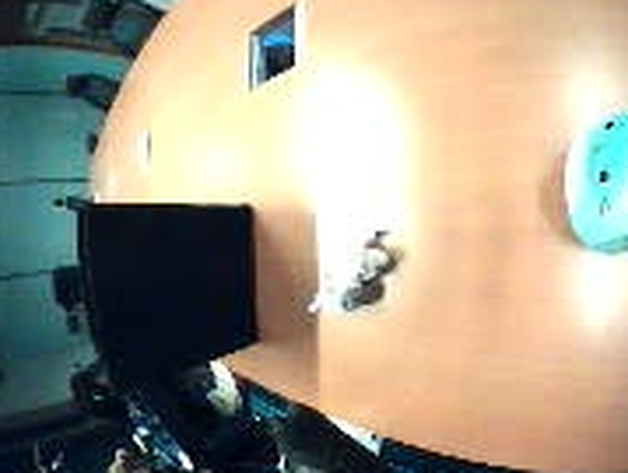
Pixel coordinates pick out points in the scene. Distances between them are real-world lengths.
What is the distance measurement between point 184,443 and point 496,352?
1002 millimetres

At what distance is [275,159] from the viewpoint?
1.490 ft

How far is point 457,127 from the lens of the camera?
26.7 cm

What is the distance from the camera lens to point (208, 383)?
246.5 cm

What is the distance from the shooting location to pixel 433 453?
314mm

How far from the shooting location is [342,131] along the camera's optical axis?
365 millimetres

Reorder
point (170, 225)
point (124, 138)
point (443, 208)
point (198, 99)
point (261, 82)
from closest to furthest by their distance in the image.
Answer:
point (443, 208) → point (170, 225) → point (261, 82) → point (198, 99) → point (124, 138)

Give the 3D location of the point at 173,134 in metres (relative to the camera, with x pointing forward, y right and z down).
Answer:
(0.749, -0.437, -0.326)

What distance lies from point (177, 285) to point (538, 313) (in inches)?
18.50

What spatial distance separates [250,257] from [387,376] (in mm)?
314

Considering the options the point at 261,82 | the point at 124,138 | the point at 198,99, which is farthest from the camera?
the point at 124,138

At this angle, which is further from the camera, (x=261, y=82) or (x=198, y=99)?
(x=198, y=99)

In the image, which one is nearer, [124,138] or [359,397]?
[359,397]

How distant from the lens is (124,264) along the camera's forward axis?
0.309 meters

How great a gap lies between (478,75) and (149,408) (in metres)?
1.436

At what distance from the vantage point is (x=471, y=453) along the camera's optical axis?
24.1cm

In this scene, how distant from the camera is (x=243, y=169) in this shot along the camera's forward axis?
513mm

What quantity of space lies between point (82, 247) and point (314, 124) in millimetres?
529

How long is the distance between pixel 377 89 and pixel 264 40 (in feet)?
1.118

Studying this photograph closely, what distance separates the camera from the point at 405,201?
310 mm

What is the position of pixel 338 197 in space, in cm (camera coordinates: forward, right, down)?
(37.3, 3.5, -5.5)

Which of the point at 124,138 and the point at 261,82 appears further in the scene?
the point at 124,138

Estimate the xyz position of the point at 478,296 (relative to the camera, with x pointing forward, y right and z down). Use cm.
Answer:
(25.6, 18.1, 6.2)
